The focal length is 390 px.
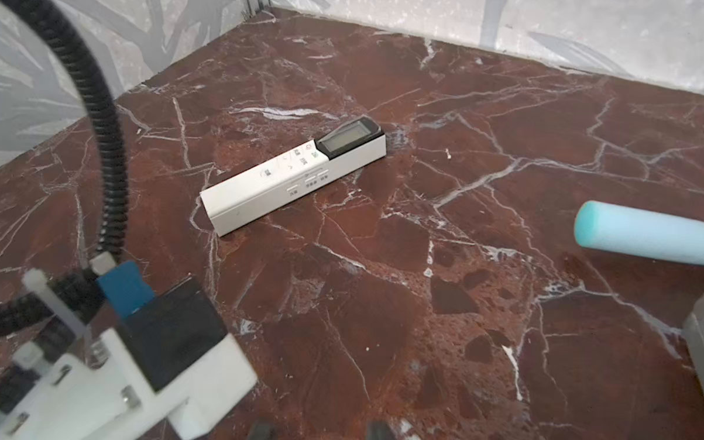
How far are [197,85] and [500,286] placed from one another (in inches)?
15.76

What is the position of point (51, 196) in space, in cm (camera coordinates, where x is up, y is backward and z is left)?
(2.1, -35.7, 29.3)

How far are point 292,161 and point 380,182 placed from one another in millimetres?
72

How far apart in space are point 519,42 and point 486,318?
0.33 metres

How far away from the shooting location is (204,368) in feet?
0.44

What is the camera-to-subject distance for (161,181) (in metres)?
0.35

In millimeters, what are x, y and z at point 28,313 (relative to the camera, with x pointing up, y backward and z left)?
(-29, -119, 106)

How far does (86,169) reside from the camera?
0.38 meters

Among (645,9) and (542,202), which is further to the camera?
(645,9)

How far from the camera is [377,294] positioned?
25.4cm

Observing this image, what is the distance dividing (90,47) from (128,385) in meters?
0.54

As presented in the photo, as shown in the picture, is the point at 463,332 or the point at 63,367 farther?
the point at 463,332

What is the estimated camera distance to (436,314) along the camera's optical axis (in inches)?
9.50

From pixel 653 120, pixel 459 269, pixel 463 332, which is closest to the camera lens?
pixel 463 332

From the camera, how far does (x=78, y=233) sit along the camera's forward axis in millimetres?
321

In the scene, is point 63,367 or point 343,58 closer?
point 63,367

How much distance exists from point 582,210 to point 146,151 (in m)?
0.38

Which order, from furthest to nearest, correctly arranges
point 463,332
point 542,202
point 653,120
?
1. point 653,120
2. point 542,202
3. point 463,332

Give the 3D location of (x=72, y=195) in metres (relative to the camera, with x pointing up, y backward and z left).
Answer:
(0.022, -0.355, 0.269)

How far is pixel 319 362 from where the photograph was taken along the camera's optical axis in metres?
0.23

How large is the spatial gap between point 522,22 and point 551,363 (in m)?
0.35

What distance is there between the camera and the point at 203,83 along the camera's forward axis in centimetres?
46.5

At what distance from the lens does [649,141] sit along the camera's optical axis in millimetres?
316
